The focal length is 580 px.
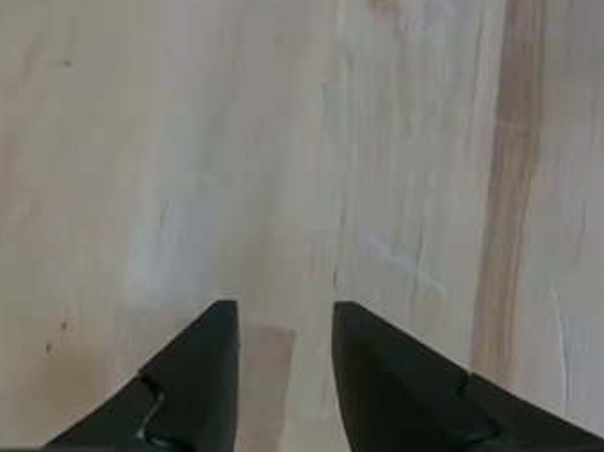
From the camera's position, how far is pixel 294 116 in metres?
0.147

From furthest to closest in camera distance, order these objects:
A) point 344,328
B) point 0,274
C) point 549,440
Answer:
point 0,274 → point 344,328 → point 549,440

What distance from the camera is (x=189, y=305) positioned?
0.457ft

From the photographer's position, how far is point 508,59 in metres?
0.155

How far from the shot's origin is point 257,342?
0.460 feet

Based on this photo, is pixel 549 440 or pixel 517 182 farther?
pixel 517 182

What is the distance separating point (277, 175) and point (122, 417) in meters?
0.092

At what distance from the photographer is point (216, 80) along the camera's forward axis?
0.146 meters

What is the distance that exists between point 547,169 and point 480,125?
2.0cm

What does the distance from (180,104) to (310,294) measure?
5.8cm

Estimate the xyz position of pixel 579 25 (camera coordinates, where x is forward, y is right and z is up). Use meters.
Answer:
(0.158, 0.072, 0.052)

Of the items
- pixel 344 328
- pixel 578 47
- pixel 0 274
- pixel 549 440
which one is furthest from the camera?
pixel 578 47

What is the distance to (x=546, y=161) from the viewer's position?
6.04 inches

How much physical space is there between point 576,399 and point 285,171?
0.297 ft

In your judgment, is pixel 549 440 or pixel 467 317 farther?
pixel 467 317

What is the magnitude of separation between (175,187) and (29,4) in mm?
61

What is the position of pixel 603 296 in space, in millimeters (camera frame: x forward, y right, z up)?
(151, 74, -18)

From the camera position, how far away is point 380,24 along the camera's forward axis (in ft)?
0.499

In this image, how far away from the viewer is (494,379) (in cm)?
14.6

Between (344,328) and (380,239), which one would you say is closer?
(344,328)

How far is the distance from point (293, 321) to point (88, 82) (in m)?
0.079

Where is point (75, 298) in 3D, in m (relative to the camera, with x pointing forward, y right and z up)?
(0.136, -0.055, -0.018)

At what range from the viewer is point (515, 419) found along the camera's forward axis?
2.66 inches
